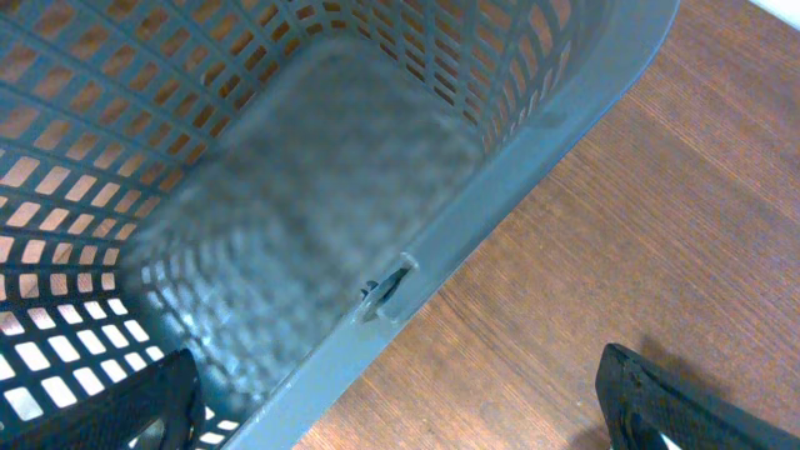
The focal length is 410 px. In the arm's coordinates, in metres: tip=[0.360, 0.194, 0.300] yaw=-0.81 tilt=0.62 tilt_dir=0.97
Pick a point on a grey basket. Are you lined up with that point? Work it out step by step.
Grey basket: pixel (140, 80)
Where the gripper would land if it went straight down: (448, 308)
Error right in the image ≈ -0.224 m
Error up in the image ≈ 0.173 m
Image right, in the arm's axes = (cos(yaw), sin(yaw)) = (cos(-0.81), sin(-0.81)) = (0.689, -0.724)
Image up, in the arm's axes = (-sin(yaw), cos(yaw)) = (0.724, 0.689)
Move = error right × image right + error up × image up = -0.224 × (0.689, -0.724) + 0.173 × (0.724, 0.689) = (-0.029, 0.281) m
Target = tip + move = (0.360, 0.194) + (-0.029, 0.281) = (0.331, 0.475) m
Distance to move = √((-0.029)² + 0.281²) = 0.282 m
Lined up (within 0.02 m)? 0.282 ≥ 0.02, so no
